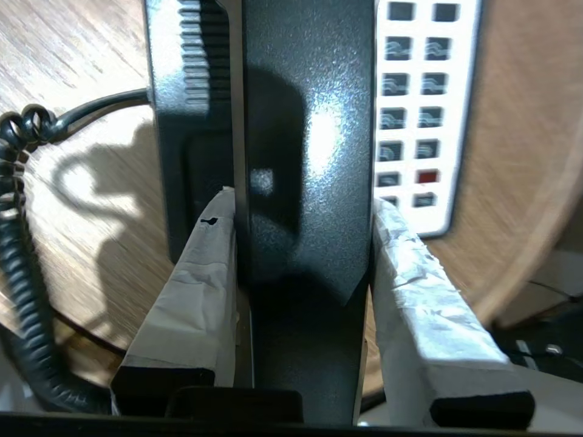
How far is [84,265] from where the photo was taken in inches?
7.87

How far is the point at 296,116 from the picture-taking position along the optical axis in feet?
0.353

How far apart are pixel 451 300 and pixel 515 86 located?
0.784 feet

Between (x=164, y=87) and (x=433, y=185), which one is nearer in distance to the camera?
(x=164, y=87)

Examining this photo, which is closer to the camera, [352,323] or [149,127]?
[352,323]

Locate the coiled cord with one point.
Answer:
(5, 206)

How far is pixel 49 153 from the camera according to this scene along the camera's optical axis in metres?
0.185

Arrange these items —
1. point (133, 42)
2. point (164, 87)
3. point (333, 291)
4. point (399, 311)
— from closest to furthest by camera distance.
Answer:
1. point (399, 311)
2. point (333, 291)
3. point (164, 87)
4. point (133, 42)

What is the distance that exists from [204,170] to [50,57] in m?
0.092

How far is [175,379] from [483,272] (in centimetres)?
26.8

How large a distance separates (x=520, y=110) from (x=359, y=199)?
22.4cm

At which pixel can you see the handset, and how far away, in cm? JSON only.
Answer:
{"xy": [308, 122], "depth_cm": 10.8}

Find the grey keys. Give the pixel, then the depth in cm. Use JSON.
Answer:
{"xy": [430, 118], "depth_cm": 20.4}

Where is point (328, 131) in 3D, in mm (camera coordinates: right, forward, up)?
(10, 110, 24)

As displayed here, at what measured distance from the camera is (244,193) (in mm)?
111

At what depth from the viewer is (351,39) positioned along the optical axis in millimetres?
106

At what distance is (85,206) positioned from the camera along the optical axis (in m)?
0.195

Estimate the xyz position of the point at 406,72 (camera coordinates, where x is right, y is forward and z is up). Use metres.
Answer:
(0.054, 0.193, 0.069)

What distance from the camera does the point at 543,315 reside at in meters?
0.508

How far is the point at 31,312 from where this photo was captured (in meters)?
0.184
